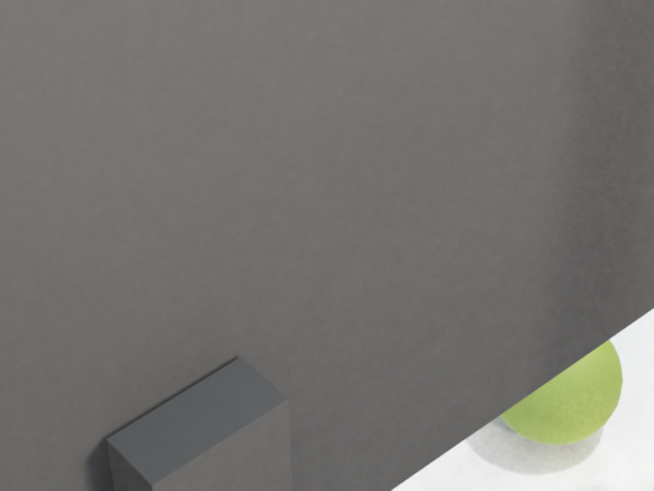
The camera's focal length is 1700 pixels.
> Along the viewing direction, how far away is the point at (528, 420)?
Options: 0.519m | 0.310m | 1.457m | 0.869m
0.869m
> Along the viewing direction, how far away is the point at (604, 119)?
Options: 0.649m | 0.065m | 0.302m | 0.140m
0.649m
> Along the viewing direction, how far away is the point at (553, 278)?
Options: 1.257m | 0.378m | 0.690m
0.690m
> Along the viewing direction, how far away is the point at (64, 62)?
Options: 1.589m | 0.448m | 0.843m | 2.993m
0.448m
> Along the viewing direction, how far away is the point at (509, 60)?
Options: 0.585m | 2.076m | 1.102m
0.585m
> Along the viewing direction, how far away is the point at (151, 297)?
Options: 0.289m | 0.087m | 0.524m | 0.159m
0.524m
